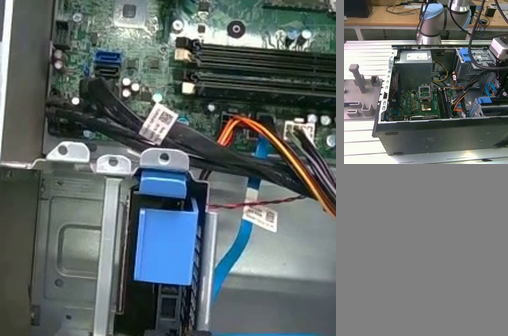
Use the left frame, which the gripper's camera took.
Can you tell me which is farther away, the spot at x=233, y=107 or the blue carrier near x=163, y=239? The spot at x=233, y=107
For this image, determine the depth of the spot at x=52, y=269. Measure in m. 0.316 m
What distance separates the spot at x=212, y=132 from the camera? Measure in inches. 12.0 in
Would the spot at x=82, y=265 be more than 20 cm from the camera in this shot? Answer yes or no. Yes
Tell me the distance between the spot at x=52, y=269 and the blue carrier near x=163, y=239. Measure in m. 0.176 m
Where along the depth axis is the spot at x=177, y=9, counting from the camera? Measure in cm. 30.9 cm
